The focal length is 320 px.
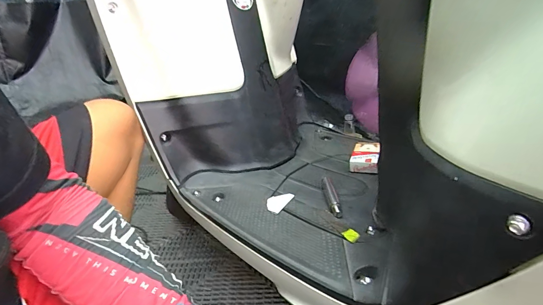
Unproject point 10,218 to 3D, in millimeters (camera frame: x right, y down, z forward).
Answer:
(-229, 58, 281)

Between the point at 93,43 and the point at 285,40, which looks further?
the point at 93,43

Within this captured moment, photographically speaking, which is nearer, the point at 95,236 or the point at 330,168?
the point at 95,236

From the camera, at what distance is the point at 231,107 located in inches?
25.53

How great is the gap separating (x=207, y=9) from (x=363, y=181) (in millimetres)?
433

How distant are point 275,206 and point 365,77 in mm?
671

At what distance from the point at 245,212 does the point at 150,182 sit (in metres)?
0.799

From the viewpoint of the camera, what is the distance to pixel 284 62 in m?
0.725

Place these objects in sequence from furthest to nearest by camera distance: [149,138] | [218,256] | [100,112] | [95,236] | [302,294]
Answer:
[218,256]
[149,138]
[100,112]
[302,294]
[95,236]

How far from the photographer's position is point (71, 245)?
29.8 centimetres

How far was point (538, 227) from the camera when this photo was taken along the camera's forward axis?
0.625 feet

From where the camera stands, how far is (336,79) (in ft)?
5.210

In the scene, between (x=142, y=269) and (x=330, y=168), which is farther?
(x=330, y=168)

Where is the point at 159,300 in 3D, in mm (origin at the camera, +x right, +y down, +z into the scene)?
(-101, 134, 289)

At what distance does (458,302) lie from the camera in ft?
0.819

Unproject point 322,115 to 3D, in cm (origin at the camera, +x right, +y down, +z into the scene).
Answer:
(28.1, -20.3, 175.6)

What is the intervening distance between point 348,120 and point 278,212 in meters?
0.729

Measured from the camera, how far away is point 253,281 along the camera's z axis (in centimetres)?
82.8

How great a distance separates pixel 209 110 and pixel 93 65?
1.808 meters

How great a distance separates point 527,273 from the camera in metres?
0.201

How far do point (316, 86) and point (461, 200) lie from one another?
1.501 m

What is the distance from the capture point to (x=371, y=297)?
334 millimetres

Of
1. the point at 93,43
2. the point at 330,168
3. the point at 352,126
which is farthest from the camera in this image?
the point at 93,43
